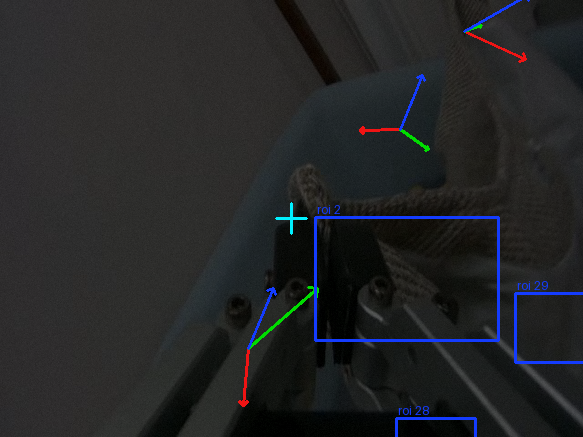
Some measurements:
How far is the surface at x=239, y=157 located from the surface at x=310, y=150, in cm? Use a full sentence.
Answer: From the surface at x=239, y=157 to the surface at x=310, y=150 it is 22.3 centimeters.
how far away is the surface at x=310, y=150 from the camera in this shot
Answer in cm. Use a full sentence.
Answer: The camera sees the surface at x=310, y=150 at a depth of 67.0 centimeters.
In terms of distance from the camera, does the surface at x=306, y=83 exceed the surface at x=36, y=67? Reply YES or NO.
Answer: YES
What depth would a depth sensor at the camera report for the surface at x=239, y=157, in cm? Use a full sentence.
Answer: Along the camera's viewing axis, the surface at x=239, y=157 is 79.7 centimeters out.
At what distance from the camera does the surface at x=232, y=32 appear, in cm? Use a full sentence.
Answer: By my estimate, the surface at x=232, y=32 is 85.7 centimeters from the camera.
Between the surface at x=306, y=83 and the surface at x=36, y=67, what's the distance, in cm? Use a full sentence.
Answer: The surface at x=306, y=83 and the surface at x=36, y=67 are 71.6 centimeters apart.
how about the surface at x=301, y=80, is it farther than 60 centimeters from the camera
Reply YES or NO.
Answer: YES
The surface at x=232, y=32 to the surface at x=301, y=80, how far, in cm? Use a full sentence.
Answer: The Euclidean distance from the surface at x=232, y=32 to the surface at x=301, y=80 measures 25.6 centimeters.
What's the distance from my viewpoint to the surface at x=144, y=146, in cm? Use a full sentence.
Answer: Seen from the camera, the surface at x=144, y=146 lies at a depth of 65.9 centimeters.
